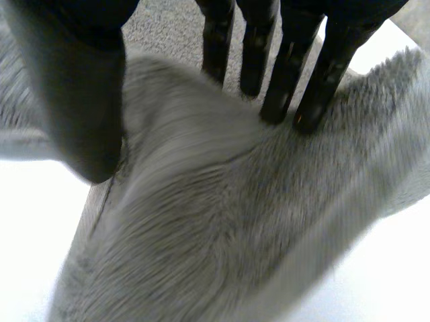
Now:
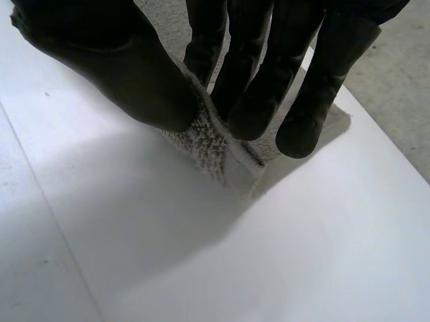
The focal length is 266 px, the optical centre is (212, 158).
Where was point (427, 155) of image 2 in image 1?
out of view
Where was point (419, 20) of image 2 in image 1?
out of view
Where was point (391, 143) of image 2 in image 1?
out of view
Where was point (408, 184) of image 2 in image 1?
out of view
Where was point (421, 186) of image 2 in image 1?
out of view
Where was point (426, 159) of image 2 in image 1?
out of view
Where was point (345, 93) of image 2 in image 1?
out of view
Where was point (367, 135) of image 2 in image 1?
out of view
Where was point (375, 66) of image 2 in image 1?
out of view
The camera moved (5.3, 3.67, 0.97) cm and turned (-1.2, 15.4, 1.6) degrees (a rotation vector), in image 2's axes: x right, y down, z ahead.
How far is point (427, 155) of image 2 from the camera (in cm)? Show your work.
Same point in image 1: out of view, so can't triangulate
Estimated depth ≈ 46.7 cm
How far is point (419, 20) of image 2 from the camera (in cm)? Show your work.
Same point in image 1: out of view, so can't triangulate
Estimated depth ≈ 42.5 cm
